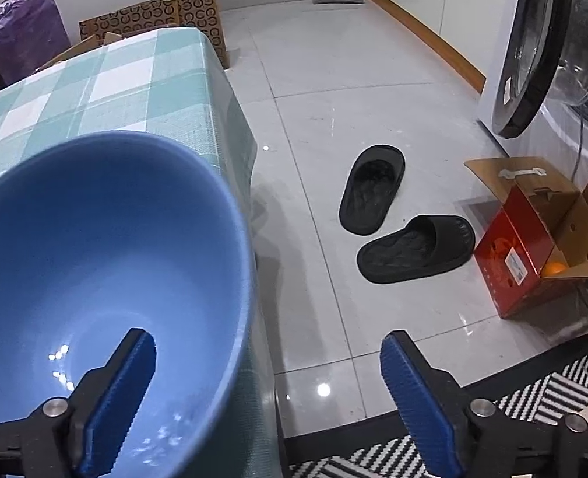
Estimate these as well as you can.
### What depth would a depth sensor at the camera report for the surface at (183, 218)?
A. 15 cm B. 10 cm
A.

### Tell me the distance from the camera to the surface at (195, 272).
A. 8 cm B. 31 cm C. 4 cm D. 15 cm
D.

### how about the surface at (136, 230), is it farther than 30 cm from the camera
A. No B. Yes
A.

